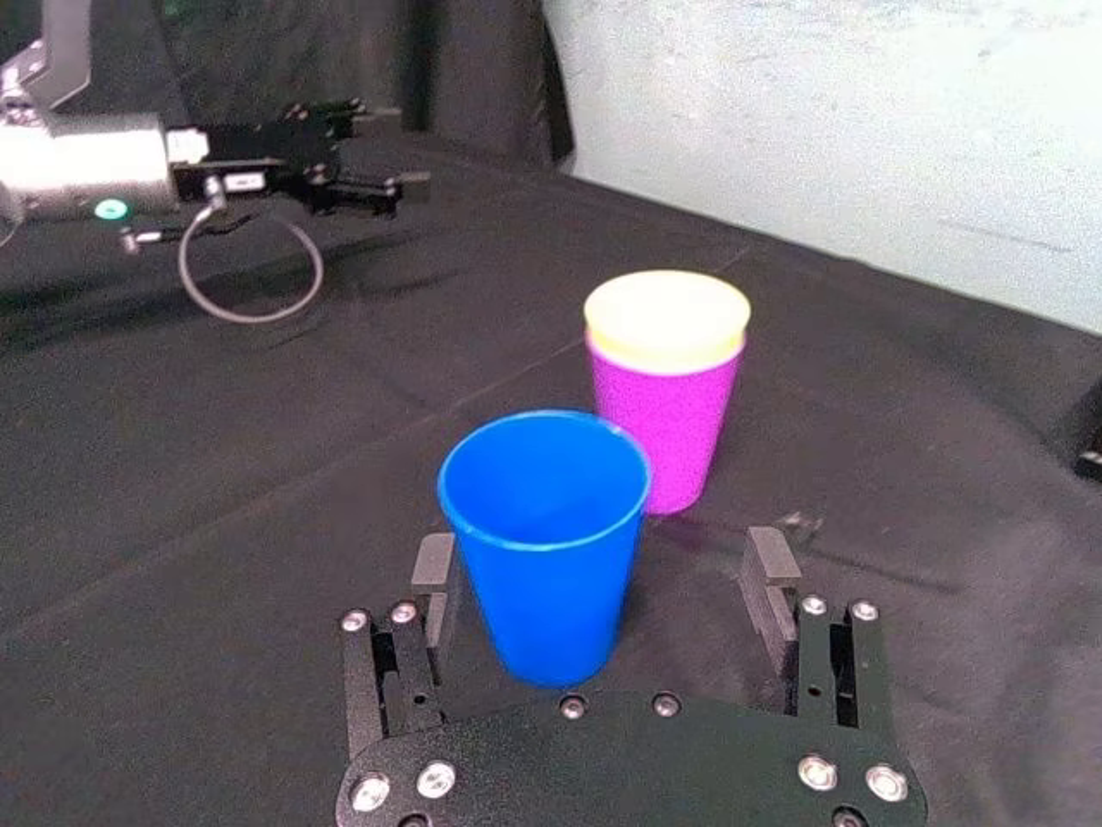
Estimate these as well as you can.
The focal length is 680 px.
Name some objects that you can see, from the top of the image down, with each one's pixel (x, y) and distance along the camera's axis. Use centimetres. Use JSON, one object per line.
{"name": "yellow cup", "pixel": [660, 323], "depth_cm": 25.7}
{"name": "purple cup", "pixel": [677, 421], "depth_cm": 26.5}
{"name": "blue plastic cup", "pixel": [543, 509], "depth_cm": 25.1}

